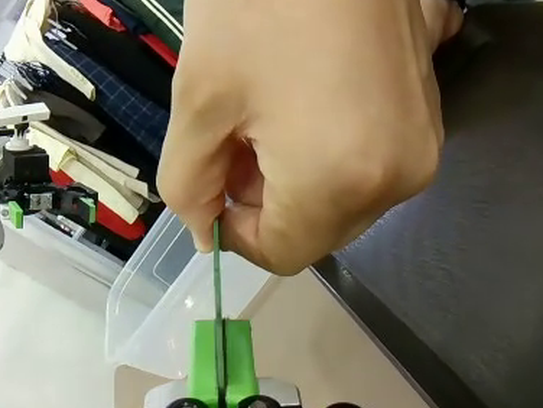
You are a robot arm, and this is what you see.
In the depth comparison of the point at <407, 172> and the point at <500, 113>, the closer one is the point at <407, 172>.
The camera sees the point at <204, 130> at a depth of 0.161 m.
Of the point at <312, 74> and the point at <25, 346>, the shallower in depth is the point at <312, 74>.
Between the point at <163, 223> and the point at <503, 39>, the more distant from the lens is the point at <163, 223>.
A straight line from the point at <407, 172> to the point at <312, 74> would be 0.039 m long.
